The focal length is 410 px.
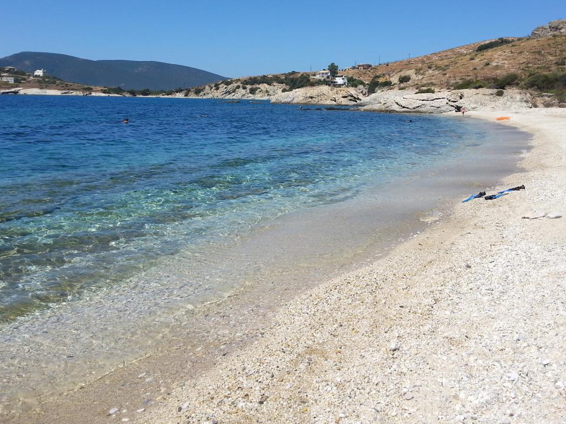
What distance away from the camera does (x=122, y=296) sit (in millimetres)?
6772

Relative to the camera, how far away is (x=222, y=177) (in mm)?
15834

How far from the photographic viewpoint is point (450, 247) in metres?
7.89

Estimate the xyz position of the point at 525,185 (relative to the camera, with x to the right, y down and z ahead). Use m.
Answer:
(7.45, -0.82, 12.42)

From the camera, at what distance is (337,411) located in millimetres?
3716

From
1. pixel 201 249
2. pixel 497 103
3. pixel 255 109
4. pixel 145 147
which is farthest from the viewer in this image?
pixel 255 109

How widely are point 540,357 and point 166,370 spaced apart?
4.02 meters

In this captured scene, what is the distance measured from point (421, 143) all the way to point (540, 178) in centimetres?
1326

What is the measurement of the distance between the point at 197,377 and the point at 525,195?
10224mm

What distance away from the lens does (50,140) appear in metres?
26.2

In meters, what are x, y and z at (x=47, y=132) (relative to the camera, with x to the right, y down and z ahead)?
(-17.09, -5.77, 30.77)

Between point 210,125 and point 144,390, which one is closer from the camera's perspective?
point 144,390

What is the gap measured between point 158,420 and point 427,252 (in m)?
5.60

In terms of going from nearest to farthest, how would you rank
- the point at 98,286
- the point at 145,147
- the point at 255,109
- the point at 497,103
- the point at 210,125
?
1. the point at 98,286
2. the point at 145,147
3. the point at 210,125
4. the point at 497,103
5. the point at 255,109

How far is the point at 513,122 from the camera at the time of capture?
37030 millimetres

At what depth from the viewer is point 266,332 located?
217 inches

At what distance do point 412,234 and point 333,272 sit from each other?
2729mm

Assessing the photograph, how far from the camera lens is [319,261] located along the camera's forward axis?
7.96 meters

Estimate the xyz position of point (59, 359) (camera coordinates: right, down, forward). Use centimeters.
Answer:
(-273, 181, 518)

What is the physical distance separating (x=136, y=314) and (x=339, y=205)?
7.14 meters

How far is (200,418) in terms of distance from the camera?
12.8ft

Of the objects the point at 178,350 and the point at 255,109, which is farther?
the point at 255,109

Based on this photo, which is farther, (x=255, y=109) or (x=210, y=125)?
(x=255, y=109)
